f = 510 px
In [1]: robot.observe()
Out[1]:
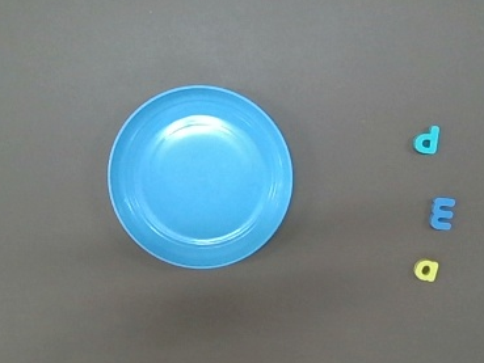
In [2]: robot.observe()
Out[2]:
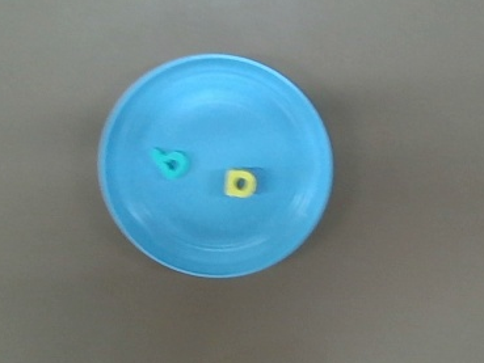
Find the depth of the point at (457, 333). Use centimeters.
51.4 centimeters or so.

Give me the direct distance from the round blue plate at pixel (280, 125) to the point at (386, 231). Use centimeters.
Best guess: 14.6 centimeters.

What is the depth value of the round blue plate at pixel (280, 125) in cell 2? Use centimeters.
Somewhere near 44.6 centimeters.

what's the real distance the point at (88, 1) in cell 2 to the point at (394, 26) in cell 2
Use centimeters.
My estimate is 25.3 centimeters.

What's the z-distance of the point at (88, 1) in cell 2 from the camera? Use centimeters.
The depth is 42.1 centimeters.

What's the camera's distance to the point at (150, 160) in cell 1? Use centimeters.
The camera is 56.1 centimeters from the point at (150, 160) in cell 1.

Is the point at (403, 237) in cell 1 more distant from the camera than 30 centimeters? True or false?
True.

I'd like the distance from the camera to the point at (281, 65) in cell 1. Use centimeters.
56.0 centimeters.

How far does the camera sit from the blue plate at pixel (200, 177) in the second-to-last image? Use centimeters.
It's roughly 56.5 centimeters from the lens.

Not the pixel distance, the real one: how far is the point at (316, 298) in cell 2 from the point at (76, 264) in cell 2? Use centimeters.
It's about 23.6 centimeters.

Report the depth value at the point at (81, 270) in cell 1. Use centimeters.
It's about 57.8 centimeters away.

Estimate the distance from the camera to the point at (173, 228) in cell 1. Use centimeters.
It's roughly 56.8 centimeters from the lens.

